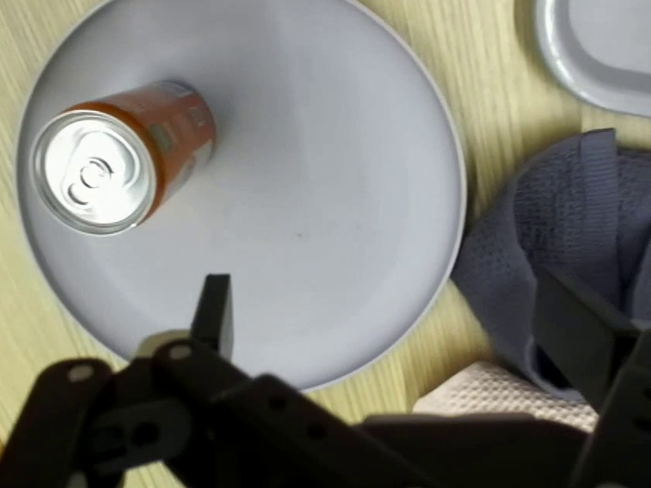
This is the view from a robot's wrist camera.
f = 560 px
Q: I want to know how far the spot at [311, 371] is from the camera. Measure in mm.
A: 376
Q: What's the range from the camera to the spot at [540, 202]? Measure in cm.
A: 32.1
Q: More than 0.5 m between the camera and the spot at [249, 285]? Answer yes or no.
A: no
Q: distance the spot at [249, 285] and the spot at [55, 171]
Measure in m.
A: 0.158
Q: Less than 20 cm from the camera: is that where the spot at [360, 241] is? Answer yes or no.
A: no
